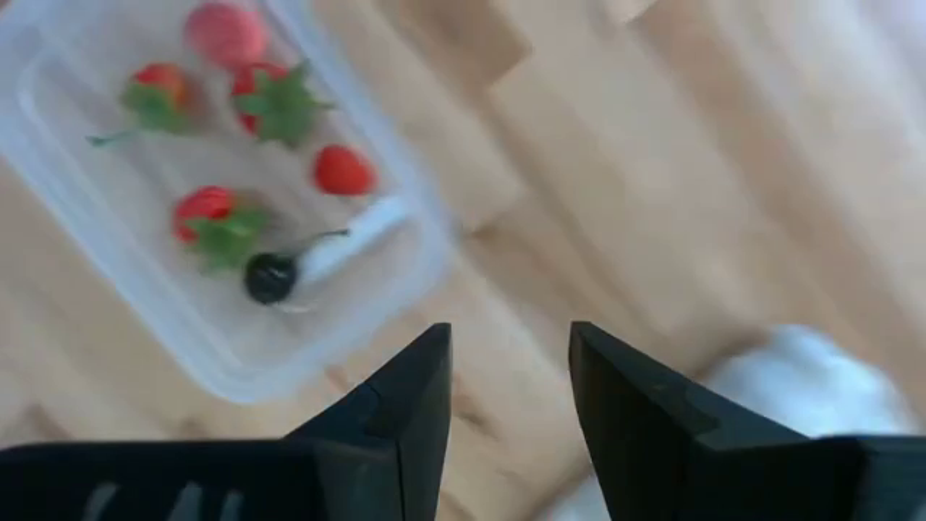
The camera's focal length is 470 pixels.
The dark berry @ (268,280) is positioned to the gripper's left.
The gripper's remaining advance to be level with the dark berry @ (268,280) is 0.106m.
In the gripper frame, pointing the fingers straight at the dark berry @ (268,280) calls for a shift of 0.105m left and 0.029m down.
